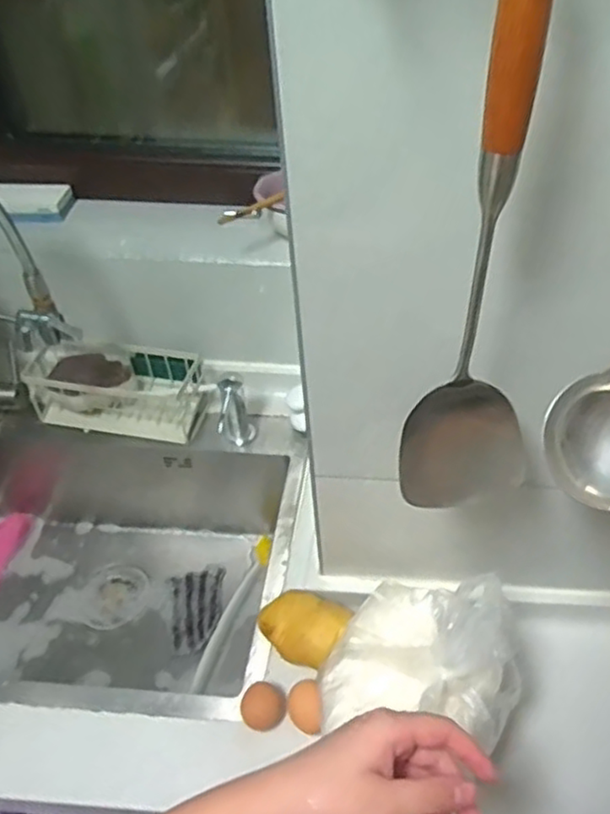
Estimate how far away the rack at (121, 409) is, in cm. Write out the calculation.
Opposite edges: (20, 377), (205, 401)
Physical size ≈ 26.8 cm
Apparent size = √((205 − 20)² + (401 − 377)²) = 187 px
Focal length ≈ 680 px
Depth = focal length × physical size ÷ apparent size = 680 × 26.8 ÷ 187 = 97.5 cm
